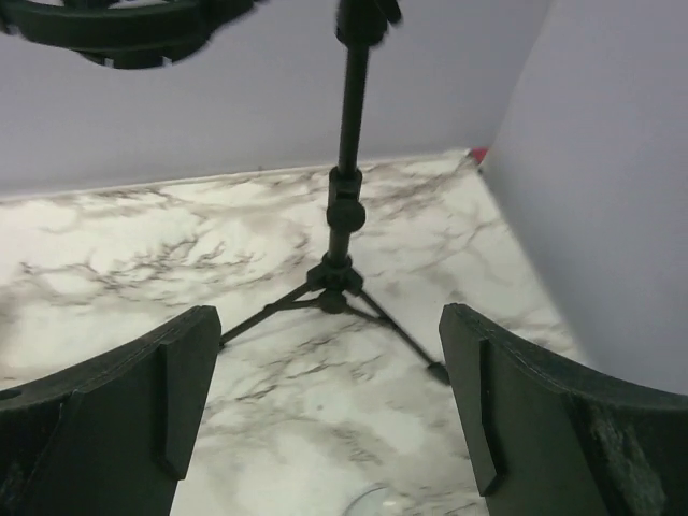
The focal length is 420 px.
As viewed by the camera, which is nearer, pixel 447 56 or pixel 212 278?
pixel 212 278

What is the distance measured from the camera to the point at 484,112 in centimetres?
47.9

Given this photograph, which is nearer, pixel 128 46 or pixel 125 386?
pixel 125 386

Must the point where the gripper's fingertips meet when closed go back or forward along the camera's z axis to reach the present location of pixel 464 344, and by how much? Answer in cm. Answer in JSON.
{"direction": "back", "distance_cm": 2.5}

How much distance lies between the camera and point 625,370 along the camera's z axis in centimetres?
36.5

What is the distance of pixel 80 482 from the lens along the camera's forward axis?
0.072 m

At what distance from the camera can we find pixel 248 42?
0.354 meters

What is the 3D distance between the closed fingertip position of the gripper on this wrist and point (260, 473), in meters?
0.195

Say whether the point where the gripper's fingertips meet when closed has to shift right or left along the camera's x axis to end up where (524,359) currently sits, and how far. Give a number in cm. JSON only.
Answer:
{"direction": "right", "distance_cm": 4.5}

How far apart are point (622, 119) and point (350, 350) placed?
29.0cm

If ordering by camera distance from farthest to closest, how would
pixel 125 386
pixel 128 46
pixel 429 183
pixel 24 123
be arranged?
pixel 429 183, pixel 24 123, pixel 128 46, pixel 125 386

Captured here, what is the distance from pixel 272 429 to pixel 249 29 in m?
0.317

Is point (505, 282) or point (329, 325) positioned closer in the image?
point (329, 325)

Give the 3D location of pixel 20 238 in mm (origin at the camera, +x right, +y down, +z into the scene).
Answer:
(-297, -20, 381)

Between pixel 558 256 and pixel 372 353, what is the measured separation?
0.735 feet

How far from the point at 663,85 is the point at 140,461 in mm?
387

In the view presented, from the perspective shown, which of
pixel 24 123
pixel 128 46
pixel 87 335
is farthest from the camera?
pixel 24 123

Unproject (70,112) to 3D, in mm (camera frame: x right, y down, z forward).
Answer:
(-241, -129, 364)

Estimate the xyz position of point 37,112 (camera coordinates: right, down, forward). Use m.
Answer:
(-0.266, -0.127, 0.358)

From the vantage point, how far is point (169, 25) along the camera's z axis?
4.91 inches

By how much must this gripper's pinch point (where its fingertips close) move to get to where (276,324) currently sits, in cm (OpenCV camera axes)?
(-5.3, 3.4, 20.5)

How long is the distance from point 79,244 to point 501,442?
40.4 centimetres

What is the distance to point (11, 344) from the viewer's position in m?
0.323

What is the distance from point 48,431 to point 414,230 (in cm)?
38.3

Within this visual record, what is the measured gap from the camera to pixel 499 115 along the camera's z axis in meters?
0.486

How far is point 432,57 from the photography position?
16.03 inches

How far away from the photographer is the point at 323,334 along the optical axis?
1.153 ft
